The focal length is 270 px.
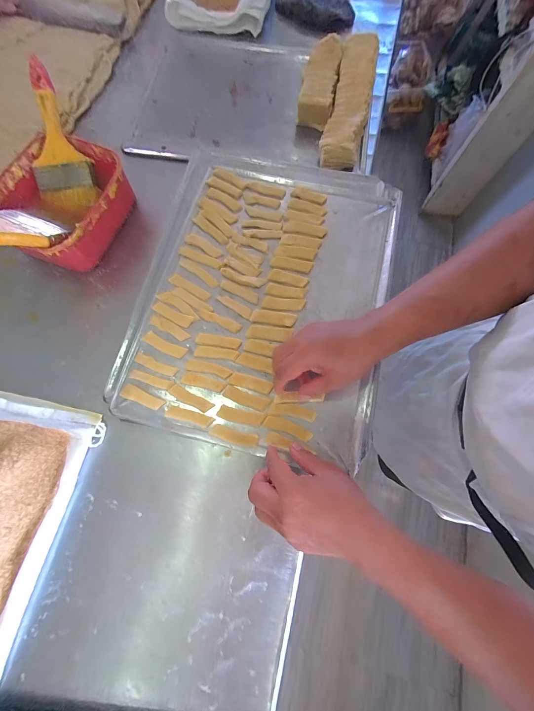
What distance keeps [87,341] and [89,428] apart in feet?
0.446

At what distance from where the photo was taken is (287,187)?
45.7 centimetres

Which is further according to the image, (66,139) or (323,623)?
(323,623)

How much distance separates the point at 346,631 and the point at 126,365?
1356 mm

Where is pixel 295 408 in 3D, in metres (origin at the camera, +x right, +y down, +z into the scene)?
(0.036, 0.069, 0.353)

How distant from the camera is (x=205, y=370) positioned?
369 millimetres

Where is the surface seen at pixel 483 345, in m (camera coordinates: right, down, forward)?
(0.235, -0.011, 0.298)

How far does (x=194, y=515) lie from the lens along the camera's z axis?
0.350 meters

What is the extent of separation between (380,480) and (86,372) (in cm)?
115.5

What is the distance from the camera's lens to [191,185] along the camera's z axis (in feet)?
1.536

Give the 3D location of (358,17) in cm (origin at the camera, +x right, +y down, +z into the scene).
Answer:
(21.0, -77.8, 63.3)

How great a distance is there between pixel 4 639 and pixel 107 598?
0.116 meters

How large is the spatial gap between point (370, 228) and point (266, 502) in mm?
412

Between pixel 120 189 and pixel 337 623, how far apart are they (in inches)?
60.82

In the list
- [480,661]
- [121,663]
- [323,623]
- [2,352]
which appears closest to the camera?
[480,661]

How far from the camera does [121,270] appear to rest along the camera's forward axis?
1.468 feet

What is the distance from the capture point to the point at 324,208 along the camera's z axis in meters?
0.442

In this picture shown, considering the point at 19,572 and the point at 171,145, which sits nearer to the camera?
the point at 19,572

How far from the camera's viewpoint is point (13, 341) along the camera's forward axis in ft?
1.350

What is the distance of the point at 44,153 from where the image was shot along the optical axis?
0.442 meters

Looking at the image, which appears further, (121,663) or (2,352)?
(2,352)

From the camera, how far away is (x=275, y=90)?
56.4cm

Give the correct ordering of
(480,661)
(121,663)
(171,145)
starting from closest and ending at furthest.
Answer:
(480,661) → (121,663) → (171,145)
